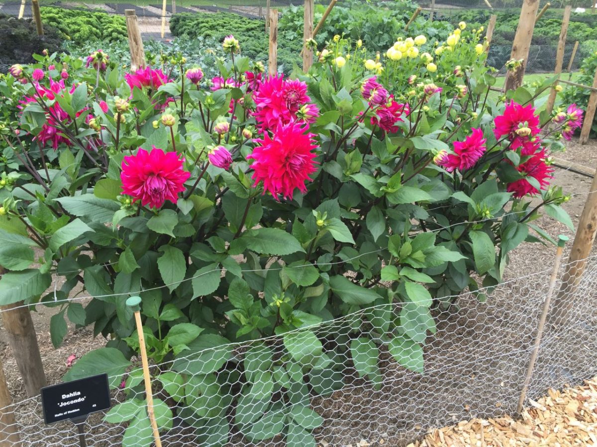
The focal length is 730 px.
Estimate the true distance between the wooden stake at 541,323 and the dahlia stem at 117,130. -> 5.3 feet.
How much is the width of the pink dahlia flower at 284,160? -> 0.7 feet.
